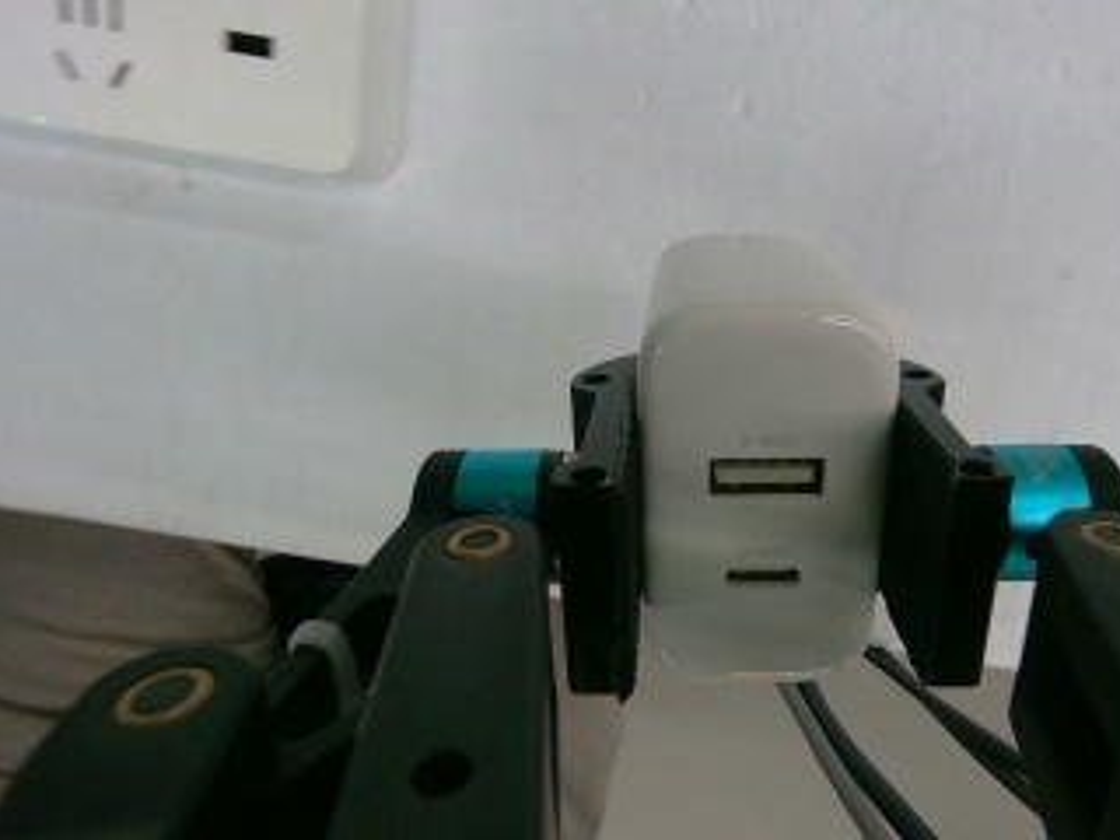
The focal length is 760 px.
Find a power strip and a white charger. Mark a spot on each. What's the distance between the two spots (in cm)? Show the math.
Power strip: at (239, 78), depth ≈ 19.6 cm
White charger: at (764, 355), depth ≈ 9.0 cm
Gap across the image ≈ 14.8 cm
Depth gap = 19.6 - 9.0 = 10.6 cm
Distance = √(gap across the image² + depth gap²) = √(14.8² + 10.6²) = 18.2 cm
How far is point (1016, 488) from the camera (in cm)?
8.8
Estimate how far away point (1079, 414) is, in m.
0.244
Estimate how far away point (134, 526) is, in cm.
26.5
